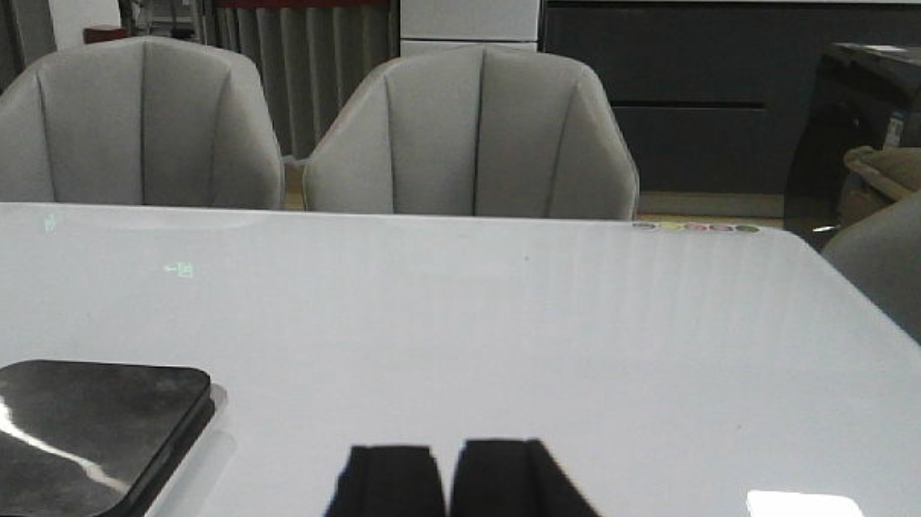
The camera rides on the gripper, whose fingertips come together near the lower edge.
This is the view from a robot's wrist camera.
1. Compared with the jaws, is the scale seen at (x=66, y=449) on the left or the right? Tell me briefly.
Left, judging by the image.
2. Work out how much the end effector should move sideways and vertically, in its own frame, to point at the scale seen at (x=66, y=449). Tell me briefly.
Shift 19.1cm left and 14.0cm down.
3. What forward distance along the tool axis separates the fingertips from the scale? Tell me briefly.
Roughly 23.6cm.
